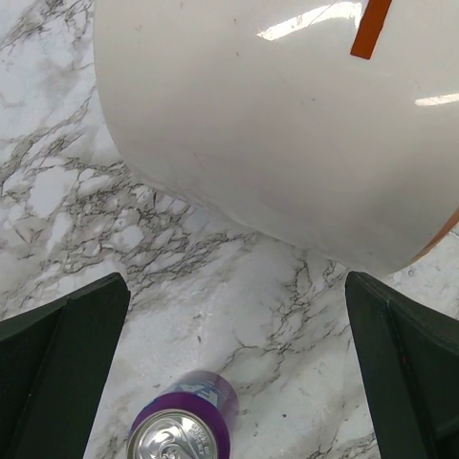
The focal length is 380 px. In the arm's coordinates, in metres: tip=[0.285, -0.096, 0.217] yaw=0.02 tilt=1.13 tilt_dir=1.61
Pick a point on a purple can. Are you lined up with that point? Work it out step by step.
Purple can: at (187, 423)
Spot straight below the gripper: (254, 309)
Gap right in the picture ≈ -0.036 m
Gap up in the picture ≈ -0.072 m
Picture right, in the arm's axes = (cos(yaw), sin(yaw)) = (cos(0.02), sin(0.02)) = (1.000, 0.020)
Picture up, in the arm's axes = (-sin(yaw), cos(yaw)) = (-0.020, 1.000)
Move = gap right × picture right + gap up × picture up = -0.036 × (1.000, 0.020) + (-0.072) × (-0.020, 1.000) = (-0.035, -0.073) m
Target = tip + move = (0.285, -0.096) + (-0.035, -0.073) = (0.250, -0.169) m
Length of the move = √((-0.035)² + (-0.073)²) = 0.081 m
Lined up (within 0.02 m)? 0.081 ≥ 0.02, so no
